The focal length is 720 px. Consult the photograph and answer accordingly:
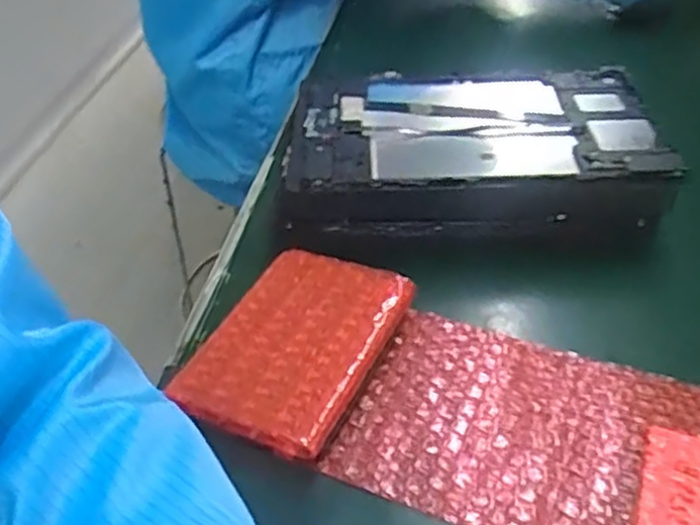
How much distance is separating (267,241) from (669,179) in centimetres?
25.1

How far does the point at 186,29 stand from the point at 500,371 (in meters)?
0.653

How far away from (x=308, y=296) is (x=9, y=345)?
178 mm

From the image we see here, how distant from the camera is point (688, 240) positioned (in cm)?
44.6

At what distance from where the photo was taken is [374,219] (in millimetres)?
449

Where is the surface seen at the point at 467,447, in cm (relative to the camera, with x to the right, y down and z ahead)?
(5.9, 9.3, 36.2)

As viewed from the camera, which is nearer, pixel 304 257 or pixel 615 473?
pixel 615 473

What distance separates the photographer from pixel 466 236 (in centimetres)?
45.0

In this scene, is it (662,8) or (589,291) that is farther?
(662,8)

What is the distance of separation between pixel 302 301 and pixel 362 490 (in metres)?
0.117

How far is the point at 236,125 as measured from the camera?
0.936 meters

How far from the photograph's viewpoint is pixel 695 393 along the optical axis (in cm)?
37.6

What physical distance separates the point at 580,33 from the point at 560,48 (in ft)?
0.082

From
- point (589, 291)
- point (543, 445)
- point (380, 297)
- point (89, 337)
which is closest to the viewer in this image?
point (89, 337)

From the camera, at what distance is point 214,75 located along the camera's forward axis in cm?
89.3

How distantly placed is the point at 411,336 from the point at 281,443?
10.0 cm

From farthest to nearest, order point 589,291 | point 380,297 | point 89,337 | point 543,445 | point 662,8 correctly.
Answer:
point 662,8, point 589,291, point 380,297, point 543,445, point 89,337

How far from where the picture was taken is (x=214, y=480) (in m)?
0.297

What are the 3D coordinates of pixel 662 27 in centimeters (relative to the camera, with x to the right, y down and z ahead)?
(32.4, -24.3, 74.6)

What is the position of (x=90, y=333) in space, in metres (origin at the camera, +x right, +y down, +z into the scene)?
(-0.116, 0.032, 0.322)

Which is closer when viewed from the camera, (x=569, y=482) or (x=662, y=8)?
(x=569, y=482)

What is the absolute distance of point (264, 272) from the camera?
43.8 centimetres

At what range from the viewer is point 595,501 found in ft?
1.102
